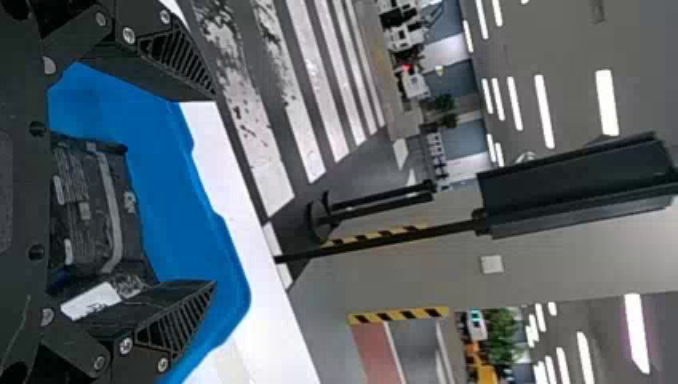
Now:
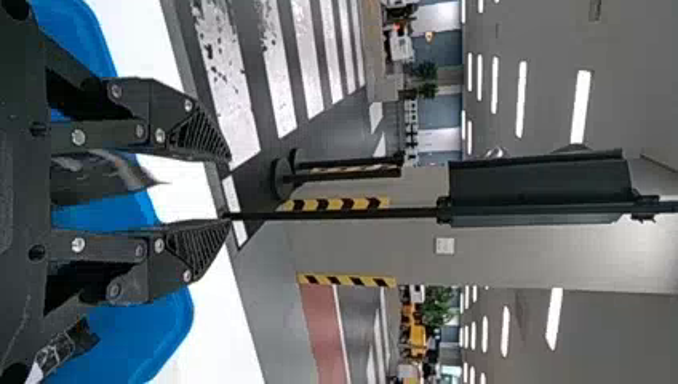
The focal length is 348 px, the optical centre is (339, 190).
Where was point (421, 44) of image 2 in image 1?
[433, 78]
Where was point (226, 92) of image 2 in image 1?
[256, 146]
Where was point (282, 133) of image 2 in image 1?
[312, 178]
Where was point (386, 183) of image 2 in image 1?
[420, 209]
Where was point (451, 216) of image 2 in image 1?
[489, 226]
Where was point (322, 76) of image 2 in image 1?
[342, 121]
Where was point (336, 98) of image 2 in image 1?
[359, 140]
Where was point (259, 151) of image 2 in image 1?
[294, 197]
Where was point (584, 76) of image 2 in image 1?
[603, 75]
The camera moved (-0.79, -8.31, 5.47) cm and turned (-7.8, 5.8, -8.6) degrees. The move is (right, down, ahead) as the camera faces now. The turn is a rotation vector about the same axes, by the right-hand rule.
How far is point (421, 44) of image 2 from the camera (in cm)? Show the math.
Same point in image 1: (433, 78)
Lens distortion: small
Corrected for the turn = (433, 78) rotated by (7.8, -5.8, 8.6) degrees = (420, 40)
Disparity in y = 40 - 44 = -4 px, too small to triangulate
Depth by eye ~ 1266.2 cm
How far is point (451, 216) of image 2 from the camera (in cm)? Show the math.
Same point in image 1: (489, 226)
Lens distortion: small
Corrected for the turn = (489, 226) rotated by (7.8, -5.8, 8.6) degrees = (445, 197)
Disparity in y = 197 - 216 = -19 px
Pixels from centre = 197 - 190 = 7 px
Depth = (focal length * move down - pixels from centre * move ahead) / disparity = (348 * (-8.31) - 7 * 5.47) / (-19) = (-2891.88 - 38.29) / (-19) = -2930.17 / (-19) = 154.2 cm
